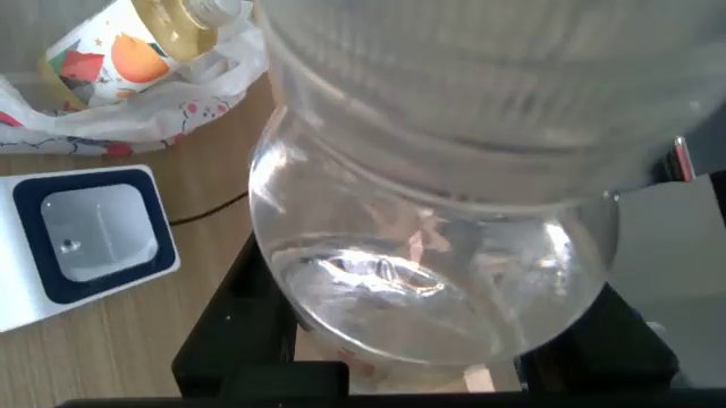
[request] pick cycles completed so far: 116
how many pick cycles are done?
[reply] 116 pick cycles
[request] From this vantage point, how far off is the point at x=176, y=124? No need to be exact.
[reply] ~34 cm.
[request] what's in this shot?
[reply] A clear rounded container close to the camera above black gripper jaws, with a silver device with a dark-framed panel and a printed plastic bag holding a bottle on a wood-look surface.
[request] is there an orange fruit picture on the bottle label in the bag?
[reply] Yes, there is.
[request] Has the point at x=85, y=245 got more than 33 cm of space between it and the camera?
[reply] No.
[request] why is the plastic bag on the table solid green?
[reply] It isn't green, the bag is whitish with a red and pink print.
